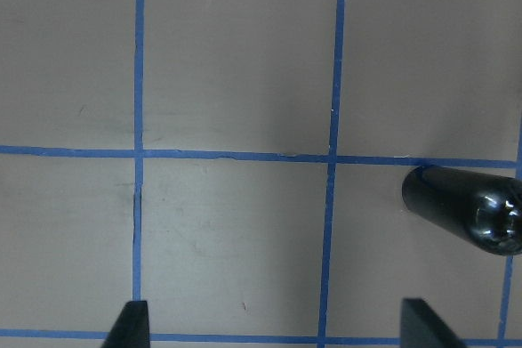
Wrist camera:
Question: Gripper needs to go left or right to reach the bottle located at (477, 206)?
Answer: right

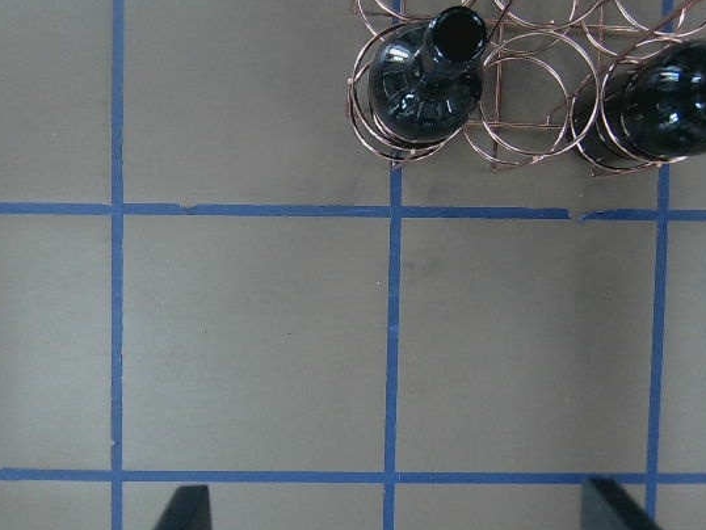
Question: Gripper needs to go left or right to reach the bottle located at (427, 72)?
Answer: right

